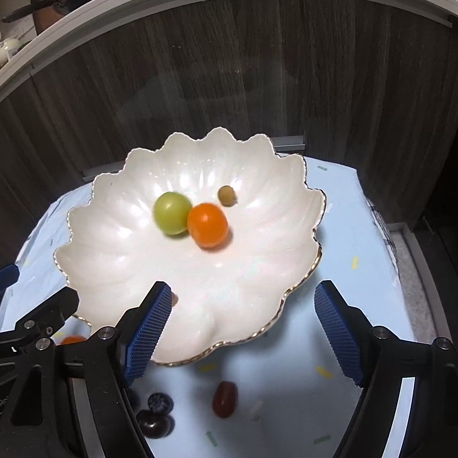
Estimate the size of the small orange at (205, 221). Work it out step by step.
Actual size ≈ 4.5 cm
Endpoints: (198, 205), (216, 246)
Apparent size = √((216 − 198)² + (246 − 205)²) = 45 px
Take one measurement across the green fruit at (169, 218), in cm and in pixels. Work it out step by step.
Actual size ≈ 4.9 cm
Endpoints: (166, 234), (176, 192)
Apparent size = √((176 − 166)² + (234 − 192)²) = 43 px
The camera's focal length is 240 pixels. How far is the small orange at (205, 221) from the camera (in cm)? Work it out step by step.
Distance from the camera = focal length × actual size ÷ apparent size = 240 × 4.5 ÷ 45 = 24.0 cm
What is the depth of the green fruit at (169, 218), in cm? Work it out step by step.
Distance from the camera = focal length × actual size ÷ apparent size = 240 × 4.9 ÷ 43 = 27.3 cm
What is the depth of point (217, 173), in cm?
31.0
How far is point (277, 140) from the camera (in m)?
0.50
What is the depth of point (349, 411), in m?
0.13
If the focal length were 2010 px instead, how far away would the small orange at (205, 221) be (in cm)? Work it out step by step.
Distance from the camera = focal length × actual size ÷ apparent size = 2010 × 4.5 ÷ 45 = 201.0 cm
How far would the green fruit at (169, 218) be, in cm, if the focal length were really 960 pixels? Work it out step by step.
Distance from the camera = focal length × actual size ÷ apparent size = 960 × 4.9 ÷ 43 = 109.4 cm
